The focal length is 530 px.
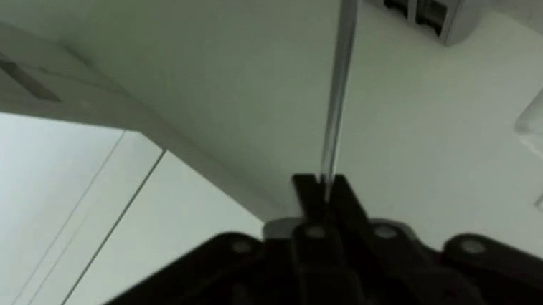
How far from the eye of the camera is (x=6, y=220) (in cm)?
42.7

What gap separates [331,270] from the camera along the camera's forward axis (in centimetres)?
10.4

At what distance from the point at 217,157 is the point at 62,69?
0.940ft

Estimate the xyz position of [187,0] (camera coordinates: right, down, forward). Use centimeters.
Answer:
(-14.1, -25.4, 86.3)

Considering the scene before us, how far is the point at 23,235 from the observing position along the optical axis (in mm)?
465

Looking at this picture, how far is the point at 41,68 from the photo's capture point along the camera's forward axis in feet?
2.05

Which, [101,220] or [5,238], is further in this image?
[101,220]

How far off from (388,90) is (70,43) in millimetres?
552

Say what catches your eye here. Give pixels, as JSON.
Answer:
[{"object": "thin handle", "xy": [347, 20]}]

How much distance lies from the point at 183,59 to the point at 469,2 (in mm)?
467

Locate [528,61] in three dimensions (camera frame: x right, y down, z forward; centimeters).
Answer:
(35.1, -12.6, 76.3)

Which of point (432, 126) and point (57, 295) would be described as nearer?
point (57, 295)

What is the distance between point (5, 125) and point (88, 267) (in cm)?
24.6

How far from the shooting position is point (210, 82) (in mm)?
860

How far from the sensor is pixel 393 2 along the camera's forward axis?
2.298ft

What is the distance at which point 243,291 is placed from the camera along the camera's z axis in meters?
0.12

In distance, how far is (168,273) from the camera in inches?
4.16

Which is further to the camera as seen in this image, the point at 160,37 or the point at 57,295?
the point at 160,37
